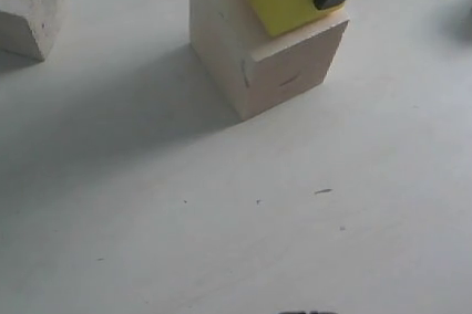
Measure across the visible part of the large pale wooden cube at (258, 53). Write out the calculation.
True size ≈ 10.8 cm
Opposite edges: (190, 29), (324, 76)
Size in the image = √((324 − 190)² + (76 − 29)²) = 142 px
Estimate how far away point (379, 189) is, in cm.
42.5
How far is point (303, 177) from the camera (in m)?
0.415
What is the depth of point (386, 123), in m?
0.447
